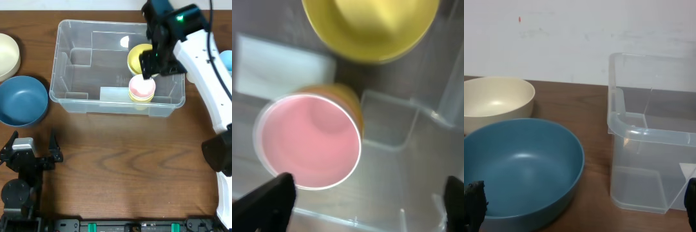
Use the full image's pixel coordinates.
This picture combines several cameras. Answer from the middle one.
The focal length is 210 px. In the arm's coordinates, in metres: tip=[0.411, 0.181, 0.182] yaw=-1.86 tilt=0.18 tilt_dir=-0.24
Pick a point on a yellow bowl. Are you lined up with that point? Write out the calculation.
Yellow bowl: pixel (372, 26)
Spot straight below the gripper: (369, 106)
Gap right in the picture ≈ 0.003 m
Gap up in the picture ≈ 0.092 m
Picture right, in the arm's axes = (cos(yaw), sin(yaw)) = (cos(-1.86), sin(-1.86)) = (-0.285, -0.958)
Picture up, in the arm's axes = (-sin(yaw), cos(yaw)) = (0.958, -0.285)
Move = gap right × picture right + gap up × picture up = 0.003 × (-0.285, -0.958) + 0.092 × (0.958, -0.285) = (0.087, -0.029) m
Goal = tip + move = (0.411, 0.181) + (0.087, -0.029) = (0.498, 0.152) m
Distance to move = √(0.087² + (-0.029)²) = 0.092 m
Lined up (within 0.02 m)? 0.092 ≥ 0.02, so no
